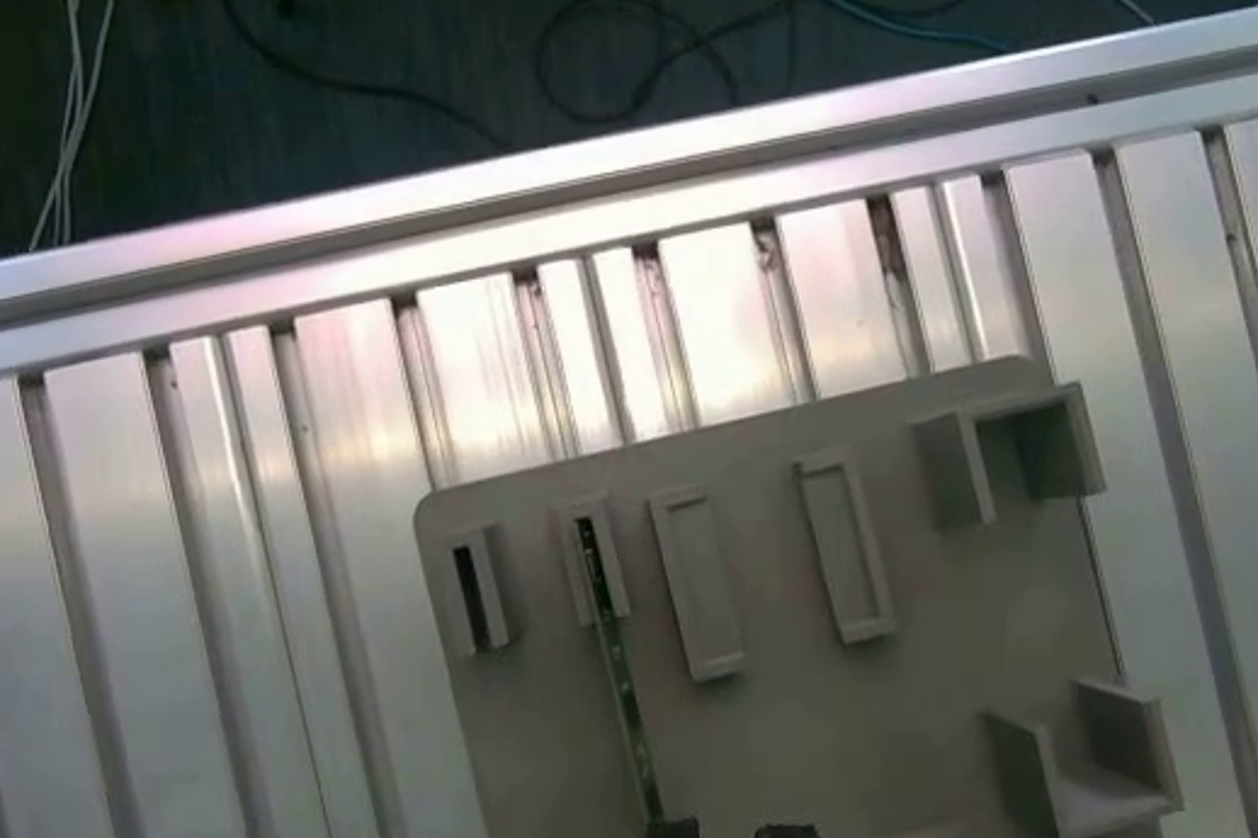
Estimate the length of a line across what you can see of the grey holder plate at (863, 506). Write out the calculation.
Physical size: about 20.5 cm
Opposite edges: (485, 804), (1111, 657)
Size in pixels = sqrt((1111 - 485)^2 + (804 - 657)^2) = 643 px
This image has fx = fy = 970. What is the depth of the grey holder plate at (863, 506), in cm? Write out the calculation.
Depth = focal length * physical size / size in pixels = 970 * 20.5 / 643 = 30.9 cm
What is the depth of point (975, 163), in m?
0.321
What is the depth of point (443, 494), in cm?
29.9
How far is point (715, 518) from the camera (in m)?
0.302
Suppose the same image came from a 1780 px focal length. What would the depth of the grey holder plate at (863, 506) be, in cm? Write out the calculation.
Depth = focal length * physical size / size in pixels = 1780 * 20.5 / 643 = 56.7 cm
